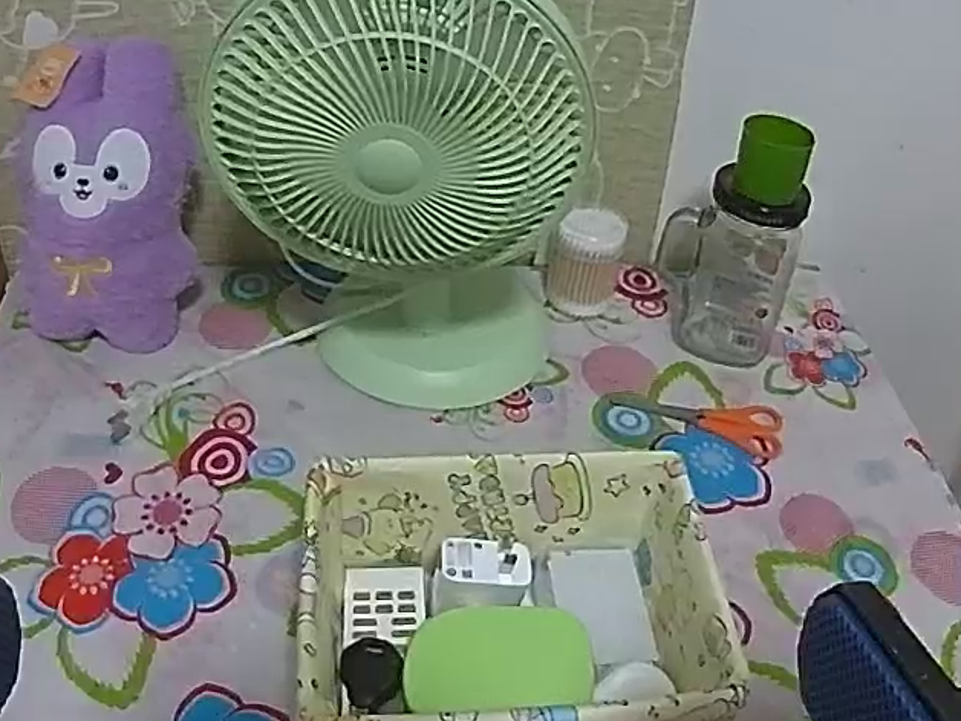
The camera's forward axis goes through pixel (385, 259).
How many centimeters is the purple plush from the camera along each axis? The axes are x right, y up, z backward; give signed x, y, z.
(-20.8, 10.4, -63.2)

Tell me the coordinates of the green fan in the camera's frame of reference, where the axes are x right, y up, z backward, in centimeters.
(-0.4, 10.5, -46.2)

